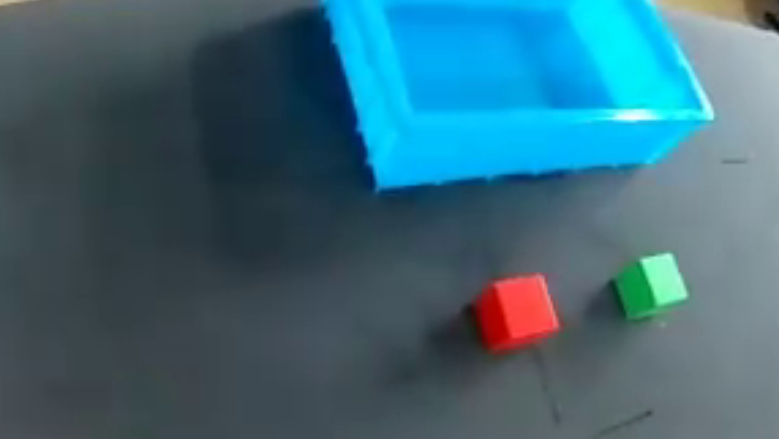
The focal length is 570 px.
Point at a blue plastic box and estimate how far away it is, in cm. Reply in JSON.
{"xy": [502, 53], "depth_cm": 39.1}
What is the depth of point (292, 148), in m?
0.321
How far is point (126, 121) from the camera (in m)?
0.300
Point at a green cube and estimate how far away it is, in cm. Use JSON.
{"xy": [649, 284], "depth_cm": 31.4}
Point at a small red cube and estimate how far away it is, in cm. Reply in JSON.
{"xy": [516, 312], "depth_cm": 28.1}
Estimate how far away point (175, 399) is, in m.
0.252
